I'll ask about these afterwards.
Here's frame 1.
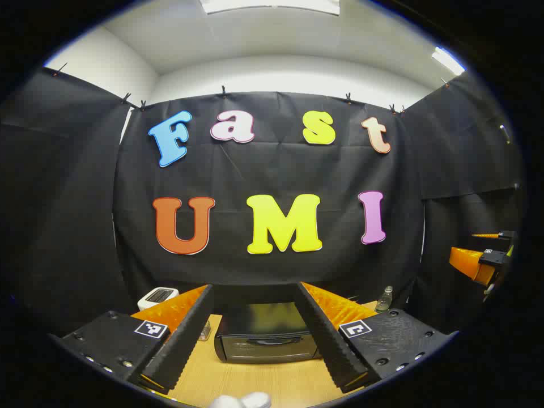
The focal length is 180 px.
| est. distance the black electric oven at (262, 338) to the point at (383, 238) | 30.0 inches |
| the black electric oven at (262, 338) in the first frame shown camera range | 12.1 inches |
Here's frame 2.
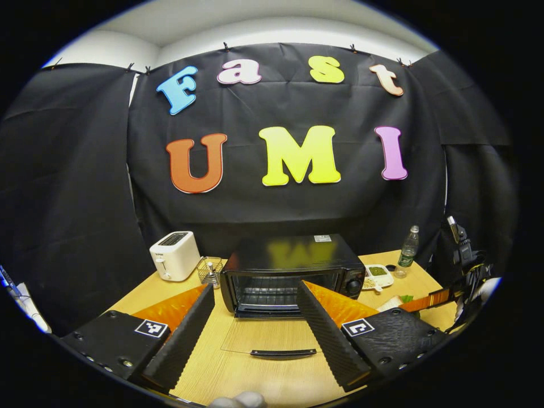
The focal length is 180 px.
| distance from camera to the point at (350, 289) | 12.8 inches |
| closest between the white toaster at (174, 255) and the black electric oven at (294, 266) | the black electric oven |
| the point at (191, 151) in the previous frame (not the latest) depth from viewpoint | 30.6 inches |
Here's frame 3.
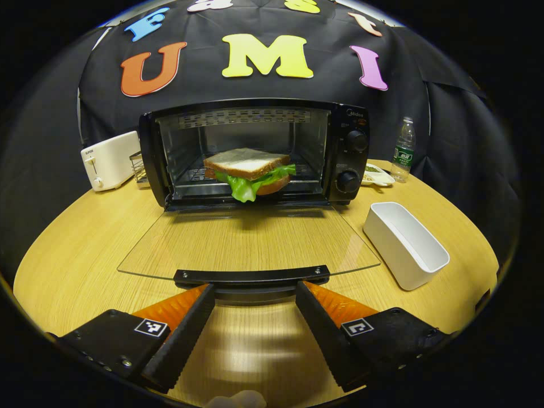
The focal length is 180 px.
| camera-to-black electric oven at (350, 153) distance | 9.2 inches |
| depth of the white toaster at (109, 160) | 11.9 inches |
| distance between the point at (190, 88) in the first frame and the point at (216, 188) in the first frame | 34.1 inches |
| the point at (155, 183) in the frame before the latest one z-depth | 28.1 inches |
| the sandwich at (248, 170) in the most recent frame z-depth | 8.9 inches |
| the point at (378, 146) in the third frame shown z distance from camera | 25.9 inches |
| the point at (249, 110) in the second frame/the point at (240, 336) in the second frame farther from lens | the point at (249, 110) in the second frame |
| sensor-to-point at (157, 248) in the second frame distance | 19.3 inches |
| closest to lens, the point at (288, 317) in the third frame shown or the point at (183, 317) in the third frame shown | the point at (183, 317) in the third frame shown |
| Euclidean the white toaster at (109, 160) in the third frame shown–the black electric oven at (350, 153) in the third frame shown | 20.7 inches |
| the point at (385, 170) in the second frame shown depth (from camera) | 26.8 inches |
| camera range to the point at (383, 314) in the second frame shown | 2.6 inches |
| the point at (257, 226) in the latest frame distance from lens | 10.0 inches |
